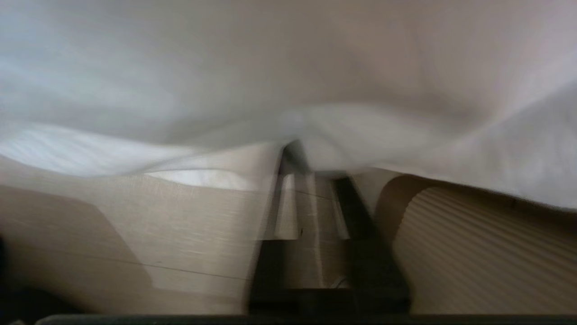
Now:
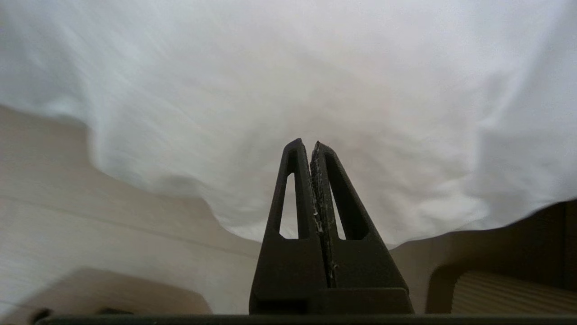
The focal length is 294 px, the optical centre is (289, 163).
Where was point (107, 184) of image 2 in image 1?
out of view
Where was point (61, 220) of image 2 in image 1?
out of view
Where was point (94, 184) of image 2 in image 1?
out of view
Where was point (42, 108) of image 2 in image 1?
out of view
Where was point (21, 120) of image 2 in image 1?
out of view
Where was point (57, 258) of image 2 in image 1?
out of view
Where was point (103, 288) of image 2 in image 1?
out of view
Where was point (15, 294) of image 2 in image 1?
out of view
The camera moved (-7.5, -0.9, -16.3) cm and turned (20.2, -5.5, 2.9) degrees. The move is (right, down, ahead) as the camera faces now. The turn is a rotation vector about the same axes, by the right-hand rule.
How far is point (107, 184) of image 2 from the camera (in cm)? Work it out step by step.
In image 1: out of view, so can't triangulate
Depth by eye ≈ 64.8 cm
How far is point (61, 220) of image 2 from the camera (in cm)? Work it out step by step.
In image 1: out of view, so can't triangulate
Depth by eye ≈ 62.6 cm
